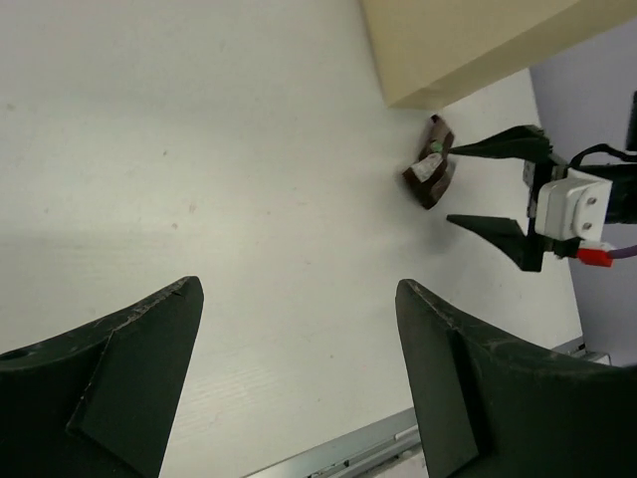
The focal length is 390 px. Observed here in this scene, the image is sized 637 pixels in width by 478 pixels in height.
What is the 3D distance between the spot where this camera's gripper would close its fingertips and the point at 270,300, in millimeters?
178

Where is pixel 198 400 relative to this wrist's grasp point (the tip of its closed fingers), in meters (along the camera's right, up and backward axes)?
(-0.075, -0.095, -0.127)

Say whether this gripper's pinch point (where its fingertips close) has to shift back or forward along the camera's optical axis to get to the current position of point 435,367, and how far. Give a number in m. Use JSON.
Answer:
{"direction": "back", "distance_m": 0.048}

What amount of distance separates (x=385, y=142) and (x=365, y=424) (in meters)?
0.29

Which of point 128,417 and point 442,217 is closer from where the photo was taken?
point 128,417

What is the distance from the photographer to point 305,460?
31.7 cm

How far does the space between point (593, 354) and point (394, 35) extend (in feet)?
2.09

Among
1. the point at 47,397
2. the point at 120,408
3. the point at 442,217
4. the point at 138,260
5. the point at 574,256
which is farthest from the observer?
the point at 442,217

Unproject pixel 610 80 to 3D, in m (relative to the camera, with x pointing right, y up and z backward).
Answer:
(0.508, 0.276, -0.655)

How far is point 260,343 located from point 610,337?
0.67 metres

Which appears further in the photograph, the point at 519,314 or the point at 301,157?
the point at 519,314

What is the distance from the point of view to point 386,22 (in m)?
0.43

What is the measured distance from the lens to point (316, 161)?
14.80 inches

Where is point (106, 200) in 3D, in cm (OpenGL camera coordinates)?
(-13.8, 2.9, -26.3)

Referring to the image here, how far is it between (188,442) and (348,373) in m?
0.15

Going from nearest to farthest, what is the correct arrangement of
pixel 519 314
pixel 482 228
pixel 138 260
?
pixel 138 260
pixel 482 228
pixel 519 314

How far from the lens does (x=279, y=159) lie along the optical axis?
0.35 m

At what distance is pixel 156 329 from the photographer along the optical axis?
0.361ft

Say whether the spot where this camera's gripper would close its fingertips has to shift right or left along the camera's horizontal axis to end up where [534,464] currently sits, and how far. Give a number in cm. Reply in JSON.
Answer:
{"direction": "right", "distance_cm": 4.1}

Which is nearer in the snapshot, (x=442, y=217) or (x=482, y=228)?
(x=482, y=228)

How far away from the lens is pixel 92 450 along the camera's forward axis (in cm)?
7.9

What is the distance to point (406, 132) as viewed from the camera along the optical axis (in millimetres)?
464

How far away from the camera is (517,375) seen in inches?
2.40

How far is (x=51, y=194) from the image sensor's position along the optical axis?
0.24m

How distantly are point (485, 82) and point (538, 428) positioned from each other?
0.46 metres

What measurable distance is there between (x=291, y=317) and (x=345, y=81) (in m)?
0.26

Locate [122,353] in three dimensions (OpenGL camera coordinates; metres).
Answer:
(-0.044, -0.026, -0.091)
